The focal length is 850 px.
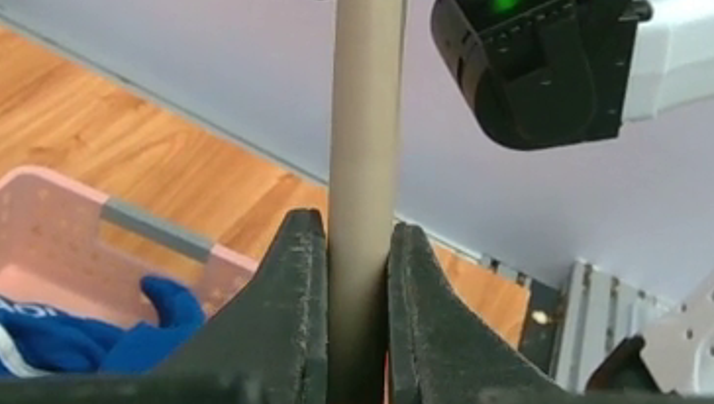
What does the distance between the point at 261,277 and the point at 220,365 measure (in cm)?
2.8

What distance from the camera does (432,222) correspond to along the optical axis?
3.025 ft

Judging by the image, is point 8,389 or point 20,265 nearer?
point 8,389

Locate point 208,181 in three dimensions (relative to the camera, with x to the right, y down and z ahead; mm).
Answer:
(-134, -20, 775)

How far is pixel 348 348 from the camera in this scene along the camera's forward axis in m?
0.12

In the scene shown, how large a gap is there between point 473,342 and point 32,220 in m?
0.56

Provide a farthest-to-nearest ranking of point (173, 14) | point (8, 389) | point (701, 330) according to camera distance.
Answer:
point (173, 14) > point (701, 330) > point (8, 389)

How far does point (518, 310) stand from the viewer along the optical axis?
31.21 inches

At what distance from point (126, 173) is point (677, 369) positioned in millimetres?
475

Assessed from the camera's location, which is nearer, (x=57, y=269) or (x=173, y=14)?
(x=57, y=269)

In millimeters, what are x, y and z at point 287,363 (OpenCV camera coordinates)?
(-7, 16, 87)

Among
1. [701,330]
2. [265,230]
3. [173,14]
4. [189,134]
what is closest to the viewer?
[701,330]

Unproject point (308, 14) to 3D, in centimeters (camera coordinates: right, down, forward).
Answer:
(-4.9, -19.3, 86.2)

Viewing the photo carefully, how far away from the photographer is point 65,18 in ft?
3.09

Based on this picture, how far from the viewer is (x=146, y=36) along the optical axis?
0.92m

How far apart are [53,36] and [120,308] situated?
46.0 cm

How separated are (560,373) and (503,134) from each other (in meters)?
0.45

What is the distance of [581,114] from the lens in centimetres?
32.9

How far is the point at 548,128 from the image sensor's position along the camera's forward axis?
1.077ft

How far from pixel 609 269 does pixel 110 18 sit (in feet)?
1.97

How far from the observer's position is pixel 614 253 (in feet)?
2.86

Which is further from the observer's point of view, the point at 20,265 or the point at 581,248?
the point at 581,248

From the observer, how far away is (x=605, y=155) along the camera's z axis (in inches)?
32.39
